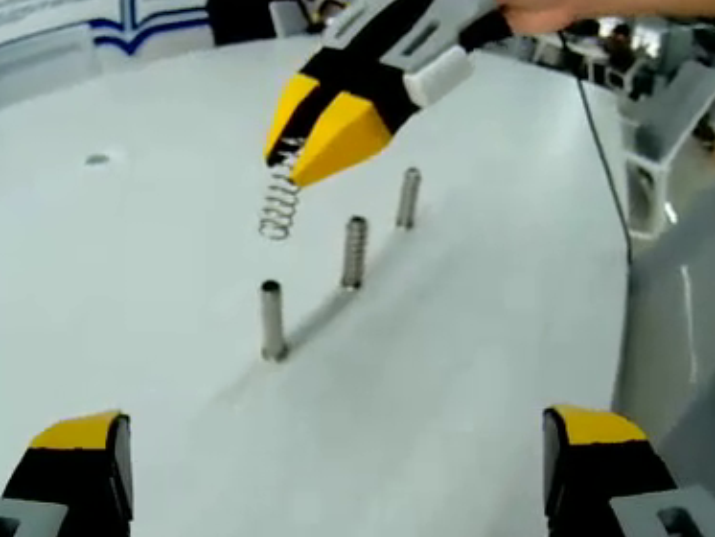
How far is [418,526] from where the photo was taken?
0.575 feet

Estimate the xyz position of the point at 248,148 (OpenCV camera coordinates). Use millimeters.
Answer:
(-139, -152, 490)

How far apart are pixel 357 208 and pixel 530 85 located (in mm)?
945

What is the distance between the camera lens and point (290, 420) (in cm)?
21.8

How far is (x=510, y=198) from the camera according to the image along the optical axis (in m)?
0.447

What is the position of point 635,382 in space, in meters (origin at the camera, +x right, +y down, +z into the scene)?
(0.225, 0.098, 0.264)

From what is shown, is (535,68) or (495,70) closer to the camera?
(495,70)

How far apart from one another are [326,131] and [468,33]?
0.083 meters

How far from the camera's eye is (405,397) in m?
0.237

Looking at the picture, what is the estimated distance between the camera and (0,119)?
57.0cm

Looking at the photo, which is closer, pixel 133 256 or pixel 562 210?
pixel 133 256

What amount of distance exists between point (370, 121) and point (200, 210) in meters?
0.257

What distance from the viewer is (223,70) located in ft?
2.759

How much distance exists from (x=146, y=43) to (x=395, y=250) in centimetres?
229.8

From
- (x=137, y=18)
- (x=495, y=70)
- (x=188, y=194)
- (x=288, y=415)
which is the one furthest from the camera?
(x=137, y=18)

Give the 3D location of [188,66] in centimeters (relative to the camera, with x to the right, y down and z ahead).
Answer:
(-42.8, -51.0, 87.7)

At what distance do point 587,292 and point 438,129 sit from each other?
0.380m

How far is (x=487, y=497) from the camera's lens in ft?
0.618

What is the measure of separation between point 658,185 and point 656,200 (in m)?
0.056

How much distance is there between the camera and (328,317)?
0.283 metres

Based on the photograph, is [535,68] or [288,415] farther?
[535,68]

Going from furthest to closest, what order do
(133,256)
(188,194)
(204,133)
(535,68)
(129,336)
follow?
1. (535,68)
2. (204,133)
3. (188,194)
4. (133,256)
5. (129,336)

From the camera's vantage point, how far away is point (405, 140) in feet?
1.807
